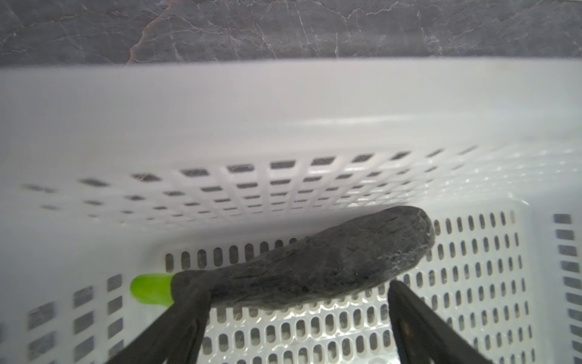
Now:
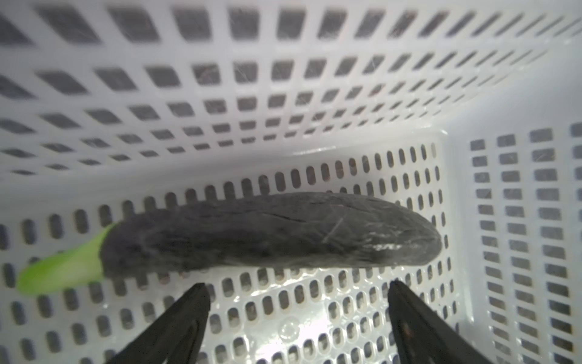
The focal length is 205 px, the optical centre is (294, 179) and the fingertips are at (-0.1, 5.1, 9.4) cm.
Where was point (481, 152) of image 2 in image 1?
[566, 226]
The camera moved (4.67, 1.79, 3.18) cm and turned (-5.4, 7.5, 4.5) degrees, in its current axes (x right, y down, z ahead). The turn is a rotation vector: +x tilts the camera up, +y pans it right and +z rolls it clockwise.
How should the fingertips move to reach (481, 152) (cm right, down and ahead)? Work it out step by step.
In image 1: (566, 226)
Lens distortion: small, but non-square pixels can throw off triangulation
Estimated depth ≈ 13.5 cm
Right of the camera ≈ 12.4 cm
Down from the camera ≈ -1.6 cm
From the fingertips = (right, down, depth) - fingertips = (12.4, -1.6, 13.5) - (-0.1, 5.1, 9.4) = (12.5, -6.7, 4.1) cm
Would the fingertips close on that exact spot? no
